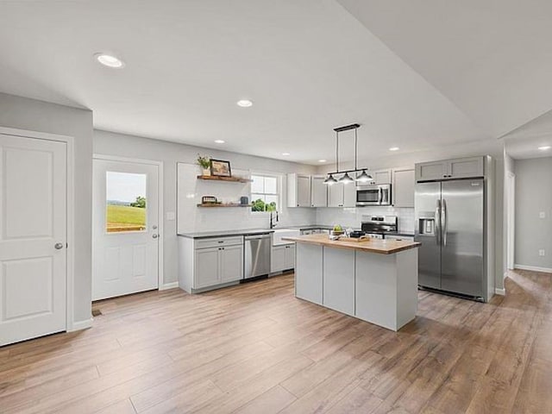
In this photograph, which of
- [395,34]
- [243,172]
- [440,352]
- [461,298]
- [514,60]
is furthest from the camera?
[243,172]

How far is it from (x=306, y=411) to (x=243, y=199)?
167 inches

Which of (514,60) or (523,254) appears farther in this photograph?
(523,254)

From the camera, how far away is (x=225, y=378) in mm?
2324

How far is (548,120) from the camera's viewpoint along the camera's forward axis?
350cm

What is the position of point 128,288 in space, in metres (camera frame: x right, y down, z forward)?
(-2.26, 1.25, 4.44)

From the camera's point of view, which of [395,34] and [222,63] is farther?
[222,63]

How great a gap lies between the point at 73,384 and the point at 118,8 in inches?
104

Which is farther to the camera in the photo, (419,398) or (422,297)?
(422,297)

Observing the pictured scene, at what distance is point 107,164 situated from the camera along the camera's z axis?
4238mm

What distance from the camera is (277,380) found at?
229cm

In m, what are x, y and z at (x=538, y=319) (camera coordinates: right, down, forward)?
(3.22, 1.38, 3.54)

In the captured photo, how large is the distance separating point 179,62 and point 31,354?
2962 millimetres

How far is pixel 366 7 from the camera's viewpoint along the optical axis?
1407mm

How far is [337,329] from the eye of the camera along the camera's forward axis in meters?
3.27

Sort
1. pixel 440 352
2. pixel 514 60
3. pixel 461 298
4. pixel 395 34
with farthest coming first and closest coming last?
pixel 461 298 > pixel 440 352 > pixel 514 60 > pixel 395 34

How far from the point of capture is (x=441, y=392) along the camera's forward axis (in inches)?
84.4

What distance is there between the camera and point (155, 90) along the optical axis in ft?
8.90

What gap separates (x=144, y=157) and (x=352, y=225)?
4.59m

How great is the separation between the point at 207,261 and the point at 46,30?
3496mm

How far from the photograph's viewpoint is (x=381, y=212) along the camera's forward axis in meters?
6.17

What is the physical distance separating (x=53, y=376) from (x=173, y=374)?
974 mm

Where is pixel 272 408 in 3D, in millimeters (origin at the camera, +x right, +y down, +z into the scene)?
(-27, 1376, 1974)
